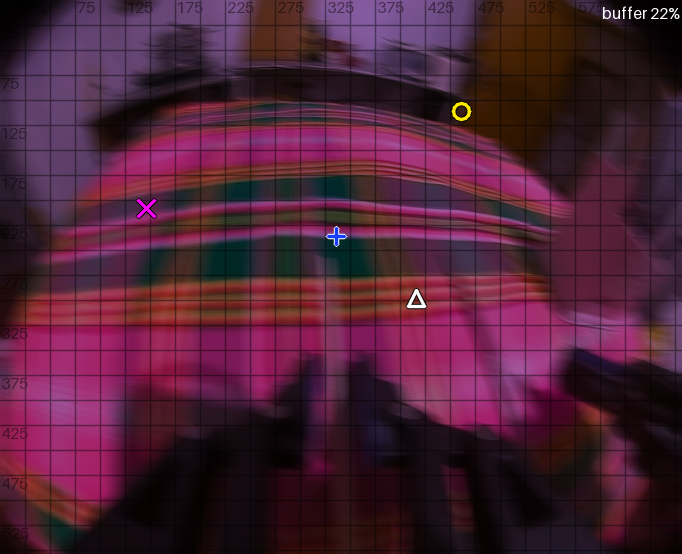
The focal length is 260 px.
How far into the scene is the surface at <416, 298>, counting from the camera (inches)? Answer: It's about 6.3 in away.
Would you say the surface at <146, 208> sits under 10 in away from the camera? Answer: yes
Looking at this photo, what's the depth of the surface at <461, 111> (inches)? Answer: Approximately 41.6 in.
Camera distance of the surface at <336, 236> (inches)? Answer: Depth: 7.1 in.
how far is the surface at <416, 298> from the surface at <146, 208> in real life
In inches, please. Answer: It comes to 8.9 in.
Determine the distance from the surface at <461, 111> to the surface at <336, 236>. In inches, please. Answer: approx 57.5 in
